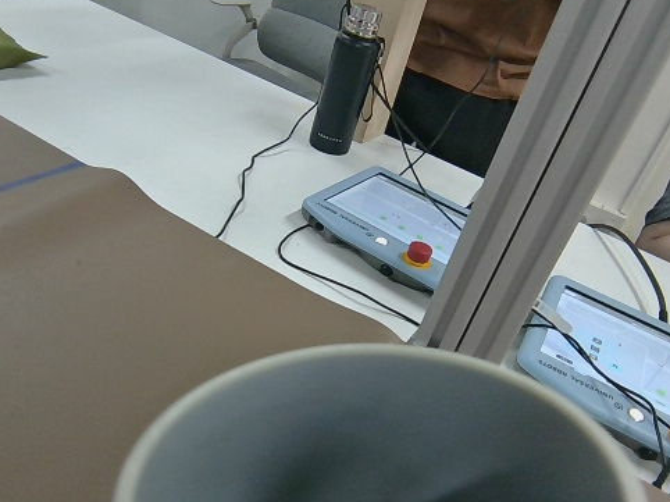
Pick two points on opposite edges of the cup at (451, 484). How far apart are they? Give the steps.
Actual span ≈ 8.5 cm
Opposite edges: (117, 484), (640, 484)
Span in the image = 640 − 117 = 523 px
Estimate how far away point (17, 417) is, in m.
0.368
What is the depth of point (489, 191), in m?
0.400
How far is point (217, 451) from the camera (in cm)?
12.8
